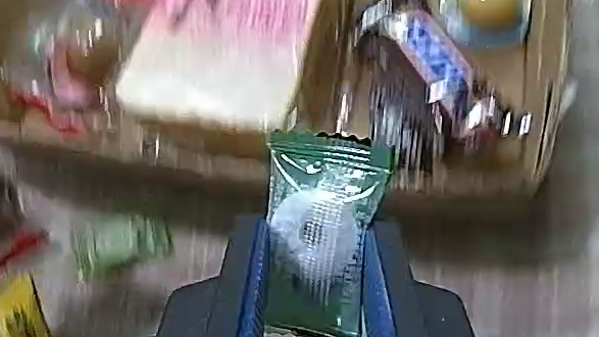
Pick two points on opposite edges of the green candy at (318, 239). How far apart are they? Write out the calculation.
Physical span ~ 4.2 cm
Edge pixels: (304, 335), (334, 136)
Span in pixels = sqrt((334 - 304)**2 + (335 - 136)**2) = 201 px
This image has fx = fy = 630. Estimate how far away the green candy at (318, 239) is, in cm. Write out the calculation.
Depth = focal length * physical span / span in pixels = 630 * 4.2 / 201 = 13.2 cm
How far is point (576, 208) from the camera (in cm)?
23.2
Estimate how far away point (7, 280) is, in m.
0.271
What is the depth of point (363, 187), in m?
0.125
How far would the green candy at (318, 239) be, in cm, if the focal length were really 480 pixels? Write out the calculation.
Depth = focal length * physical span / span in pixels = 480 * 4.2 / 201 = 10.0 cm
